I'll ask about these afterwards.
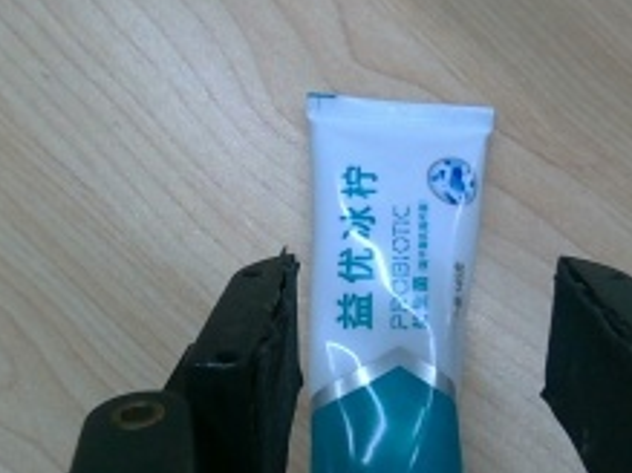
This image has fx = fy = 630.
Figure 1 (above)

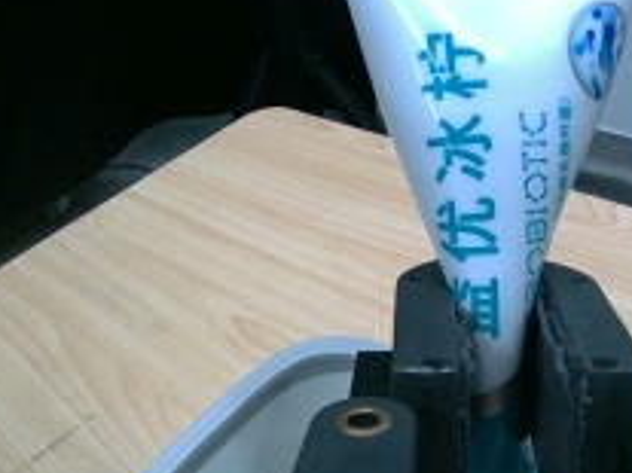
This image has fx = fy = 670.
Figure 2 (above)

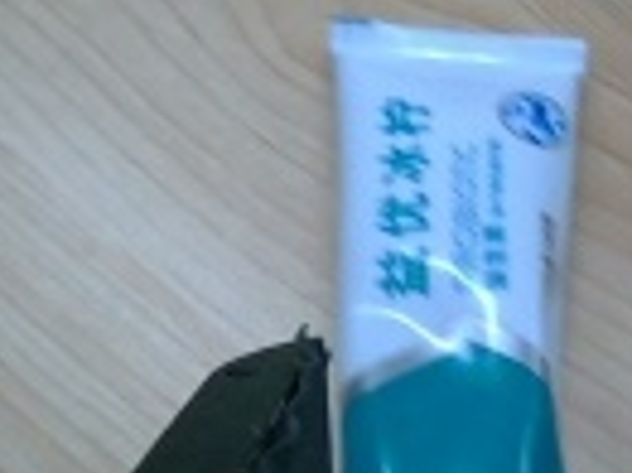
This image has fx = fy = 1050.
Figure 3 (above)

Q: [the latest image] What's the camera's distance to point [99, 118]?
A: Approx. 7.8 in.
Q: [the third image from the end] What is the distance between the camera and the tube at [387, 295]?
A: Approx. 5.3 in.
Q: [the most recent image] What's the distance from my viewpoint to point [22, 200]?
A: Approx. 7.6 in.
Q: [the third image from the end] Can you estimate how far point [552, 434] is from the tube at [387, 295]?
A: Approx. 2.1 in.
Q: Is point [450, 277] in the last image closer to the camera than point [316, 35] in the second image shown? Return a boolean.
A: True
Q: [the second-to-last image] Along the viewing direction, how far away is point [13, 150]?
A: Approx. 56.9 in.
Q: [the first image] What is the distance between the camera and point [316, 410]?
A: Approx. 5.2 in.
